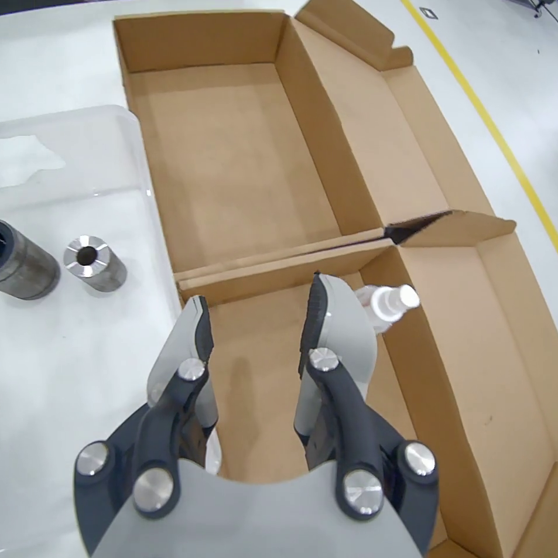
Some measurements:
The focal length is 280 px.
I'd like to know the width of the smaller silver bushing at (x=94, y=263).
3.6cm
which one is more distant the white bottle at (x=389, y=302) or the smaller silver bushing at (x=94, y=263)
the smaller silver bushing
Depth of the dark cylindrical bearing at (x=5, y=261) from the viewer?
20.5cm
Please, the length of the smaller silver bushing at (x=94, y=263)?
5.8cm
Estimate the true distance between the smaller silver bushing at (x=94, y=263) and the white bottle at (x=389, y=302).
24.1cm
